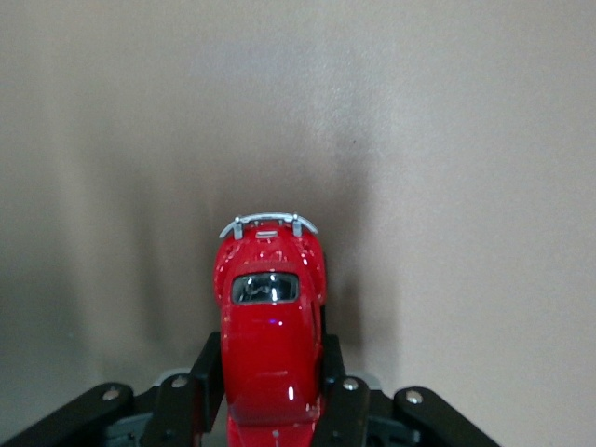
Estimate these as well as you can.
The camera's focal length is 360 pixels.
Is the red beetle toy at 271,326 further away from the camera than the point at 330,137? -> No
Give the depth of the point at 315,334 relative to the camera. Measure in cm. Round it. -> 13
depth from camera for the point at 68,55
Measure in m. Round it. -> 0.15
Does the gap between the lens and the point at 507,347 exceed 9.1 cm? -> Yes
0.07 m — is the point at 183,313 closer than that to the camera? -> No
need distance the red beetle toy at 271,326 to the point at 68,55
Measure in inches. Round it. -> 6
